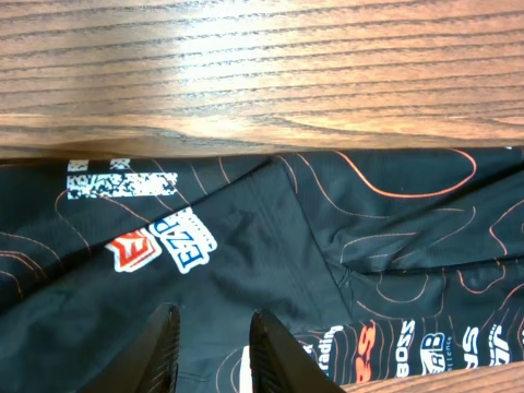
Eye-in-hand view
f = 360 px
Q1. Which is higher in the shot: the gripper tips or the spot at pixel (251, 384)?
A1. the gripper tips

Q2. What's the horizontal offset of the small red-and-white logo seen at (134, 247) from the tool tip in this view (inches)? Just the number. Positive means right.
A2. -1.6

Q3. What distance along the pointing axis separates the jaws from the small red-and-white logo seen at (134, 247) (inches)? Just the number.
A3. 3.2

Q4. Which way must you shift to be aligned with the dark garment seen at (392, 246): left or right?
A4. right

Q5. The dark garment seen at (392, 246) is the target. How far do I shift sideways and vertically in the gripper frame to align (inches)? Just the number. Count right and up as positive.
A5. (4.2, -1.9)

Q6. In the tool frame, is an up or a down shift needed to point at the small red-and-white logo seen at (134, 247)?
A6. down

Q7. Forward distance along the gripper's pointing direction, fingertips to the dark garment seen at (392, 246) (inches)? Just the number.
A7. 4.3

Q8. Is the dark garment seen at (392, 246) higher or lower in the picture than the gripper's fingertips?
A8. higher

